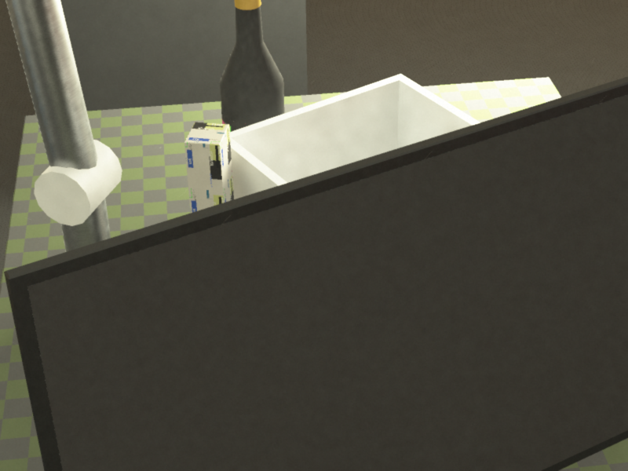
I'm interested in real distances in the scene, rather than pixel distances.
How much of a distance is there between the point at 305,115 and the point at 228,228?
718 millimetres

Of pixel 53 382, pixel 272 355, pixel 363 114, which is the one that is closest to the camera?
pixel 53 382

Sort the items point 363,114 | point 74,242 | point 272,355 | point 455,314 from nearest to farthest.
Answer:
point 272,355, point 455,314, point 74,242, point 363,114

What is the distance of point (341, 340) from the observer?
2.565 ft

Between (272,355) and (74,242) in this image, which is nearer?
(272,355)

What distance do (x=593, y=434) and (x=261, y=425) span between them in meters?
0.345

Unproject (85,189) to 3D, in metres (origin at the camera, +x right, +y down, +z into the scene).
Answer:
(-0.236, -0.047, 1.233)

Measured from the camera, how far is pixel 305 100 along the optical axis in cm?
176.2

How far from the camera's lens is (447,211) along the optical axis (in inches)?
30.34

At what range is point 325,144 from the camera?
4.686 ft

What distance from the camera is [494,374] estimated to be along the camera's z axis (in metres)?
0.885

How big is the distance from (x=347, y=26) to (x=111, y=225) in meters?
1.992

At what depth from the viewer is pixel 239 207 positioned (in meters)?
0.683

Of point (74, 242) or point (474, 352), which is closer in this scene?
point (474, 352)

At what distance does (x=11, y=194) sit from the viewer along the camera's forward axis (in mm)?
2680

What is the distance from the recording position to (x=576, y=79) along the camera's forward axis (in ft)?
10.144

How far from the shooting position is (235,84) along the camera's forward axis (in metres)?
1.386

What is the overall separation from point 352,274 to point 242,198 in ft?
0.345

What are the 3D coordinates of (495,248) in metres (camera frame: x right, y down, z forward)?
(0.124, 0.009, 0.813)

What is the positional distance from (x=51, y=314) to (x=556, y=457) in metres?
0.499

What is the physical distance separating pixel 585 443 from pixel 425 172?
1.207 feet

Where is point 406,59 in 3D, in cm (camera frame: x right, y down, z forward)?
(24.8, -47.3, 320.1)
